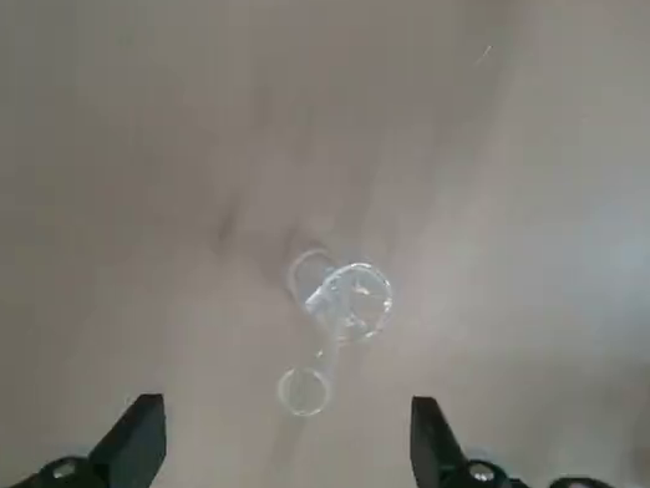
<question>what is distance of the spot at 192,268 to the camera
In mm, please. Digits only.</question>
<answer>295</answer>
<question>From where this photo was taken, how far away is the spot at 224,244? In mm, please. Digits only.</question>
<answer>300</answer>
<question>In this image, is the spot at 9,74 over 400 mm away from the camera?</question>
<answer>No.</answer>
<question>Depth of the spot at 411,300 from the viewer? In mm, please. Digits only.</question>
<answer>362</answer>
